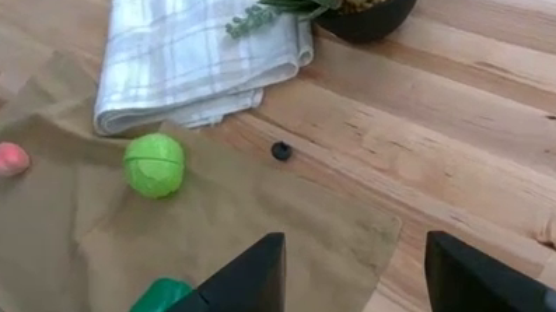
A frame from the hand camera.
> Locate the cloth at column 186, row 74 first; is the tiny dark ball at column 283, row 150 on its left or right side in the image?
a: right
b: left
a: right
> Which way must the tiny dark ball at column 283, row 150 move to reach the light green ball at column 156, row 153, left or right?
a: right
b: left
b: left
> In the frame, which way do you look from the tiny dark ball at column 283, row 150 to find the cloth at column 186, row 74: down or up?
a: down
b: up
b: up
> Compared to the cloth at column 186, row 74, is the light green ball at column 156, row 153 down or up on screen?
a: up
b: down
b: down
